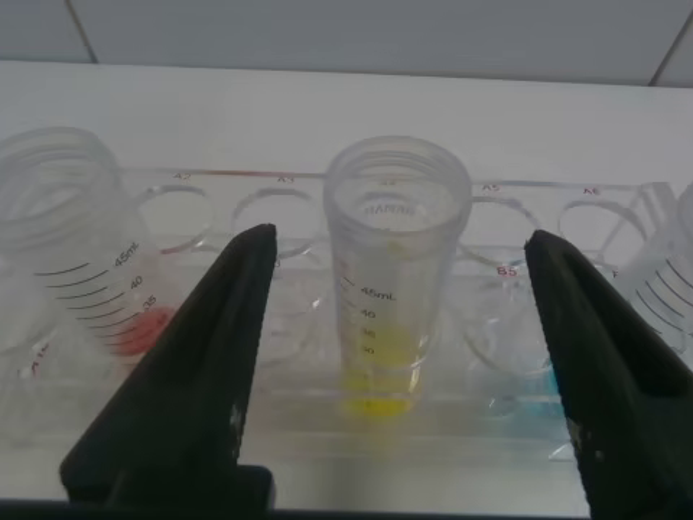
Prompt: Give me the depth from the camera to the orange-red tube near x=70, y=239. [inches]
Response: About 3.8 in

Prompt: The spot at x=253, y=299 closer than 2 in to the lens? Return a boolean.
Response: False

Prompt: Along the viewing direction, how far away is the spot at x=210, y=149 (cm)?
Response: About 28.9 cm

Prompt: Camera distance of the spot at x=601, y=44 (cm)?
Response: About 30.8 cm

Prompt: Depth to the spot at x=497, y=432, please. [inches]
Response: About 7.3 in

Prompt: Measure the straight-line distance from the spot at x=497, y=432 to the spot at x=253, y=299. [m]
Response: About 0.131 m

